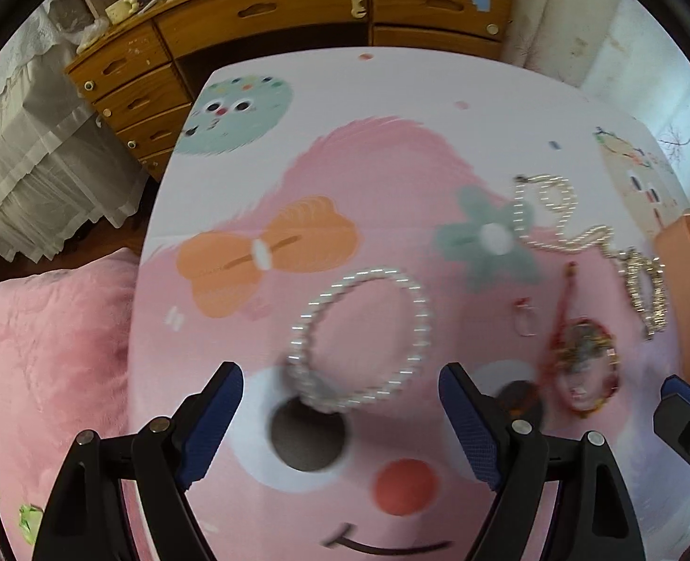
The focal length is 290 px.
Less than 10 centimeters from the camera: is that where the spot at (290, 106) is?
Nope.

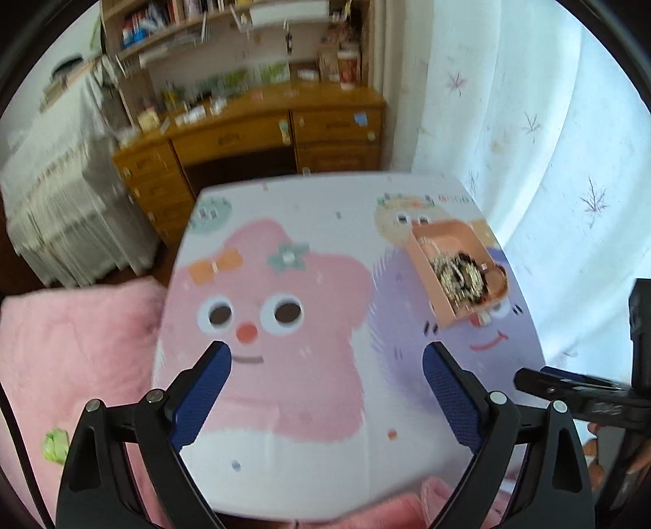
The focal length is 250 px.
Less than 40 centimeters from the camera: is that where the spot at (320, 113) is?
Nope.

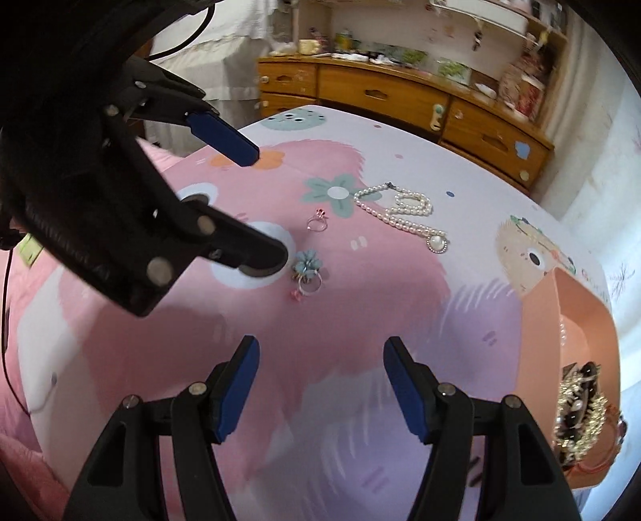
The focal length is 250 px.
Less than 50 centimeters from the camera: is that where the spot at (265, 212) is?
Yep.

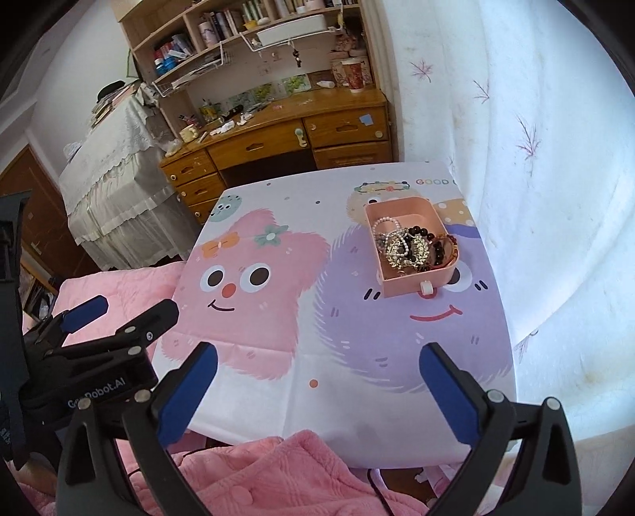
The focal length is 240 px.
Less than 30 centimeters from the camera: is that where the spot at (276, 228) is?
Nope.

